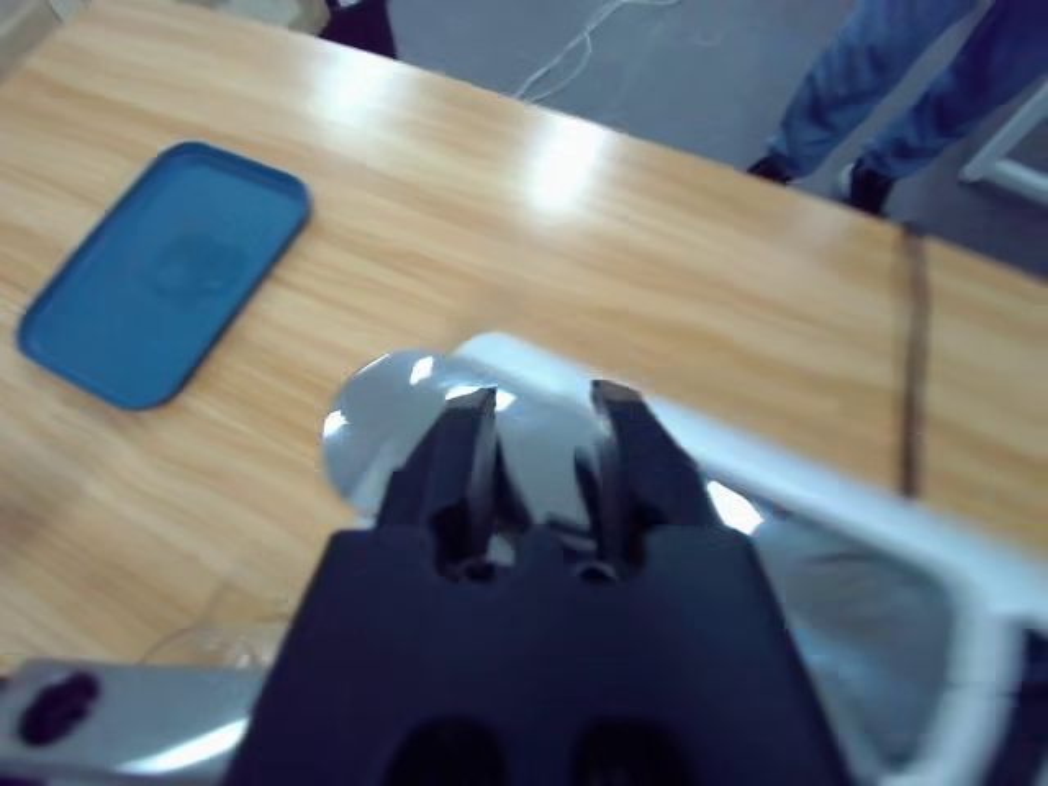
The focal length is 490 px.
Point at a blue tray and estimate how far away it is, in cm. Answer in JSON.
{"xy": [143, 298], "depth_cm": 39.5}
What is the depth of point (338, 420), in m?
0.125
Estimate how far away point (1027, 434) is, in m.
0.348
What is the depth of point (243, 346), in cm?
38.2
